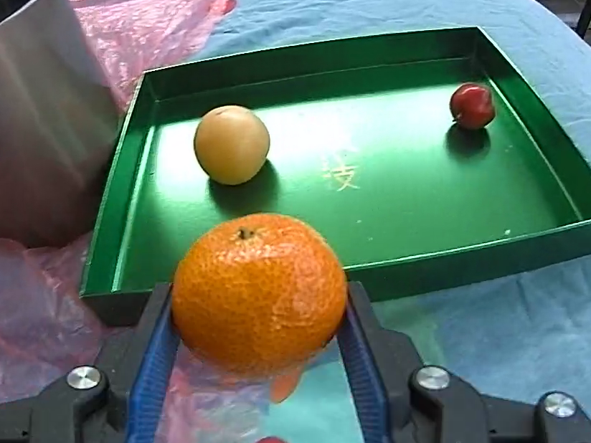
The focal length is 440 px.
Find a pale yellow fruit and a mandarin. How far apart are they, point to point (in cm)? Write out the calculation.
Pale yellow fruit: at (232, 145), depth ≈ 26.9 cm
Mandarin: at (259, 290), depth ≈ 9.5 cm
Gap across the image ≈ 4.8 cm
Depth gap = 26.9 - 9.5 = 17.4 cm
Total distance = √(gap across the image² + depth gap²) = √(4.8² + 17.4²) = 18.0 cm
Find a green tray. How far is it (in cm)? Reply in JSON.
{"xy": [543, 244], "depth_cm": 19.2}
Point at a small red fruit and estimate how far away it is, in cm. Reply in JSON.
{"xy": [473, 105], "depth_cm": 27.3}
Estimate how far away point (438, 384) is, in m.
0.07
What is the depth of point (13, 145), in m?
0.23
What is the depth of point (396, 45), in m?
0.35
